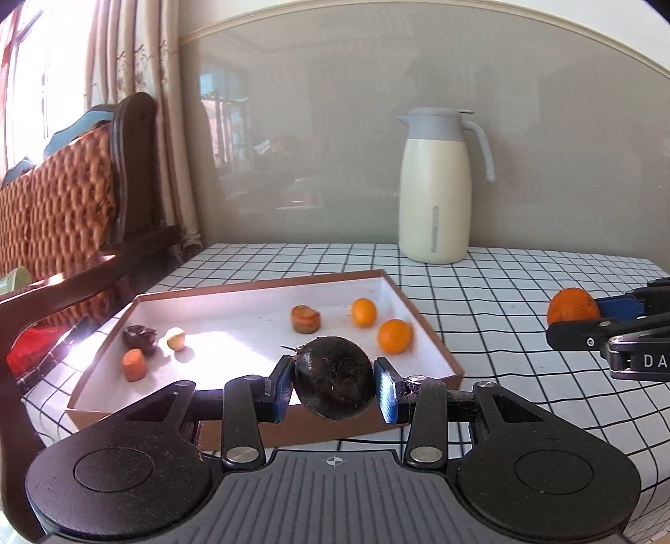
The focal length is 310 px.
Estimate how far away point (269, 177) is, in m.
0.651
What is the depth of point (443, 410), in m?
0.079
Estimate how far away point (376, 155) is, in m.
0.594
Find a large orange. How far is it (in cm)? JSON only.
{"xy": [570, 304], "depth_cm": 16.3}
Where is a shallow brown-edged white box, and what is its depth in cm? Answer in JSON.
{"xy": [238, 325], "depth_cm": 36.9}
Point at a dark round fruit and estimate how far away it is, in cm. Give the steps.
Location: (333, 378)
Opposite edges: (324, 336), (342, 419)
Apparent size = sqrt((342 - 324)^2 + (419 - 336)^2) = 85 px
Physical size ≈ 3.8 cm
Depth = focal length * physical size / apparent size = 310 * 3.8 / 85 = 13.9 cm
